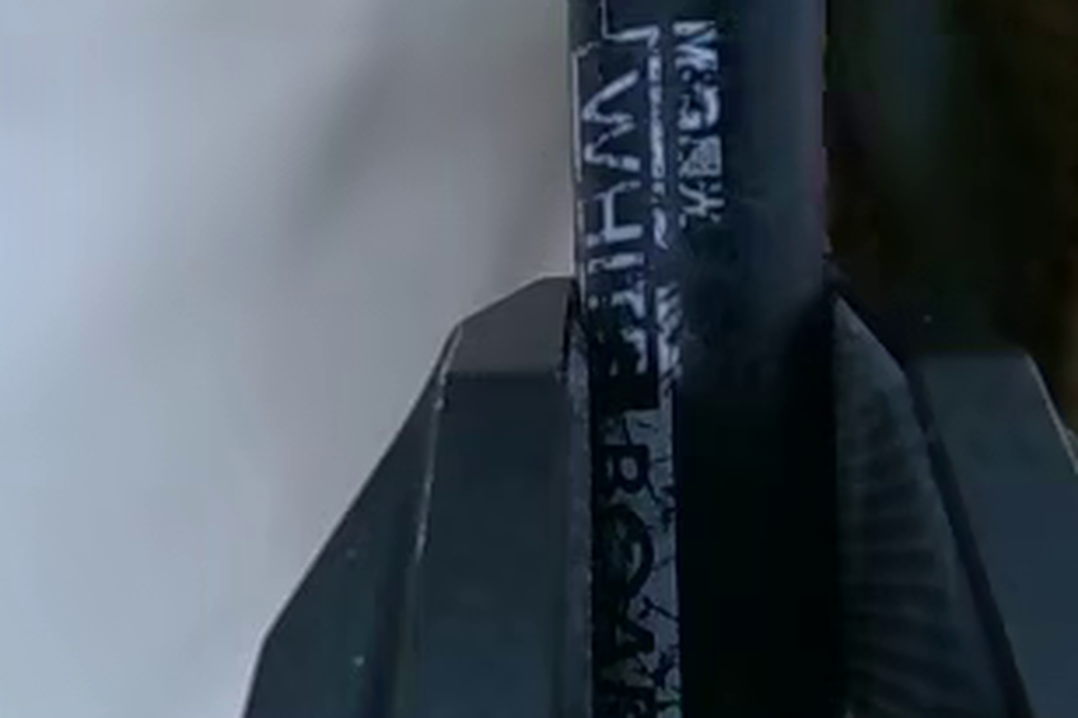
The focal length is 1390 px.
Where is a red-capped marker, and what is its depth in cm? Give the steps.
Location: (673, 29)
Edges: (575, 210), (820, 200)
Span in pixels = √((820 - 575)² + (210 - 200)²) = 245 px
True span ≈ 1.7 cm
Depth = focal length × true span / span in pixels = 1390 × 1.7 / 245 = 9.6 cm
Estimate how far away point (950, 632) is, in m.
0.065
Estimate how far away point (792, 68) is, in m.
0.095
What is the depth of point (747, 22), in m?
0.094
